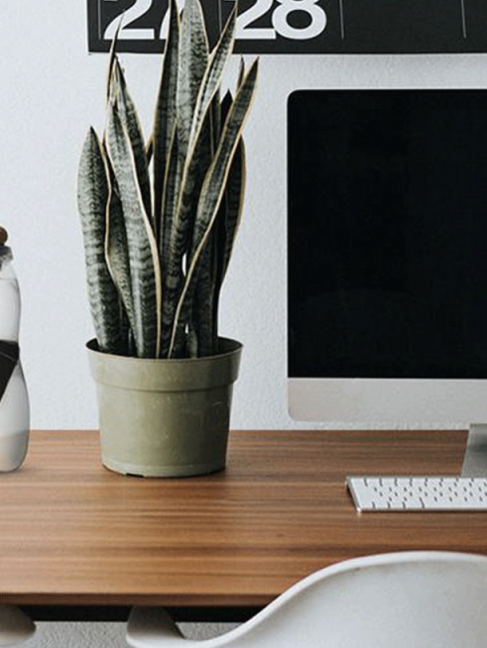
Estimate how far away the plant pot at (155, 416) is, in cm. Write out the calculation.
Edges: (87, 353), (241, 353)
Real size ≈ 19.1 cm
Apparent size = 241 - 87 = 154 px
Focal length ≈ 2080 px
Depth = focal length * real size / apparent size = 2080 * 19.1 / 154 = 258.0 cm
